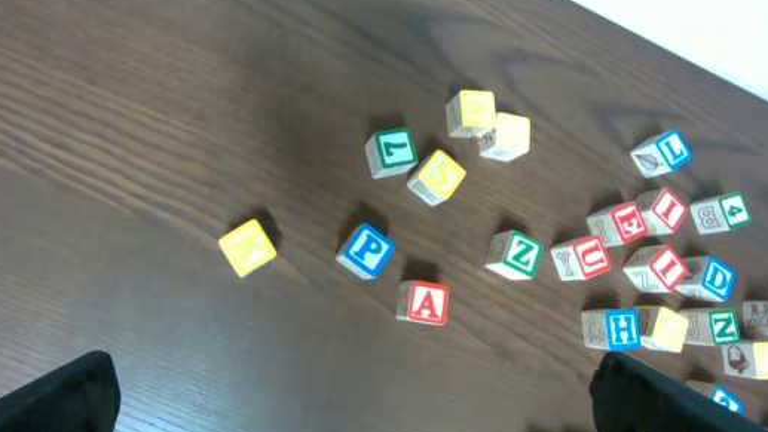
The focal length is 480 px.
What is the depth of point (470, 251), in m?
0.401
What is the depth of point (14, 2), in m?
0.359
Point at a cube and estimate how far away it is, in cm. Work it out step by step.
Location: (425, 303)
Opposite edges: (399, 299), (447, 305)
Span in pixels = sqrt((447 - 399)^2 + (305 - 299)^2) = 48 px
True span ≈ 3.6 cm
Distance from the camera = focal length * true span / span in pixels = 480 * 3.6 / 48 = 36.0 cm
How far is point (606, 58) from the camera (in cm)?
46.8
